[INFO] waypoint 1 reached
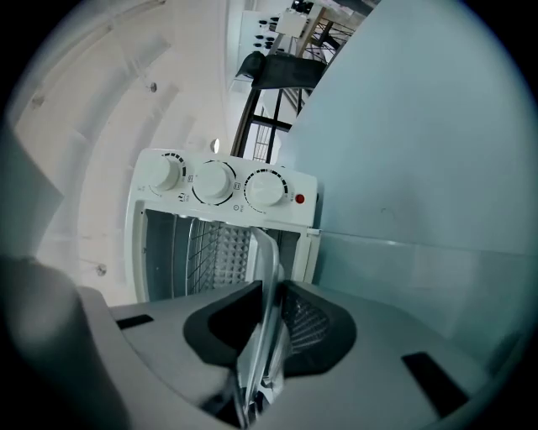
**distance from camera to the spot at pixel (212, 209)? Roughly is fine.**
about 13 cm

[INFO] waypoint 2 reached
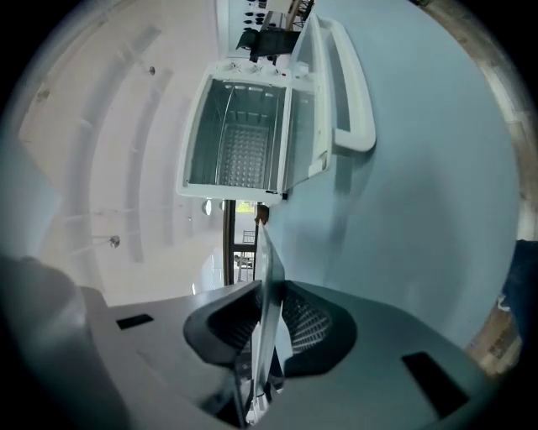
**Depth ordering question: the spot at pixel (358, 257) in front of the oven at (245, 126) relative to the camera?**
yes

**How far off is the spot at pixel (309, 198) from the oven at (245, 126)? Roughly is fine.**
about 49 cm

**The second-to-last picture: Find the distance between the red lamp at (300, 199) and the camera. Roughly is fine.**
about 16 cm

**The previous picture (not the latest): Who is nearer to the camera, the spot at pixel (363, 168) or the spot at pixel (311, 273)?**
the spot at pixel (363, 168)

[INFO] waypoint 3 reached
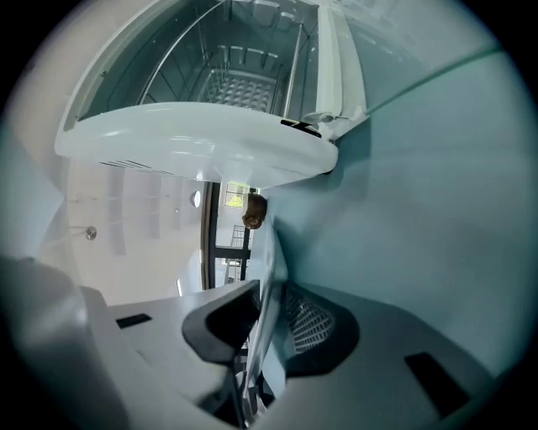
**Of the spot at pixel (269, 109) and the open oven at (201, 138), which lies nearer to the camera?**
the open oven at (201, 138)

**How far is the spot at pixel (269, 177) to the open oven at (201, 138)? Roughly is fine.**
about 8 cm

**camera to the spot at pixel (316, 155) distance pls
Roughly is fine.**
about 7 cm

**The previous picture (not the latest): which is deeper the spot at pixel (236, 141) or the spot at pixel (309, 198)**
the spot at pixel (236, 141)

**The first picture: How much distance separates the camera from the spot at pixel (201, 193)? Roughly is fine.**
about 12 cm

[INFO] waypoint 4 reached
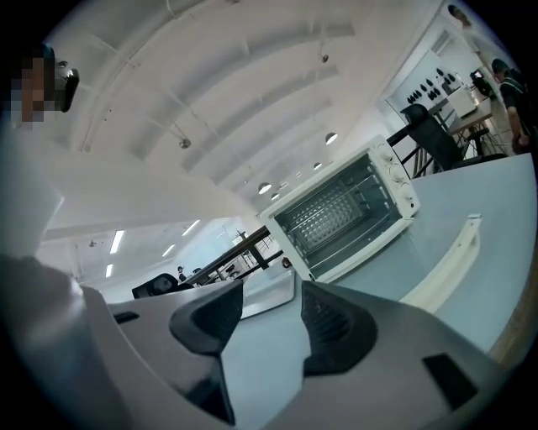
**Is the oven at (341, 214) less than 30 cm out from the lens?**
no

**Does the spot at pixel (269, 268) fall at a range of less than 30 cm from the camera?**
no

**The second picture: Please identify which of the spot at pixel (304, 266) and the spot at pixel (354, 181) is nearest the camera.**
the spot at pixel (354, 181)

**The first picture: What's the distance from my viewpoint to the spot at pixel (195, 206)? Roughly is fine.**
about 13 cm

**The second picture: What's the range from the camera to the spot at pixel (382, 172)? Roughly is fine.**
about 8 cm

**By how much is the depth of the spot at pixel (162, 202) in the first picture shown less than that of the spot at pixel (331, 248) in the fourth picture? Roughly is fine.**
37 cm

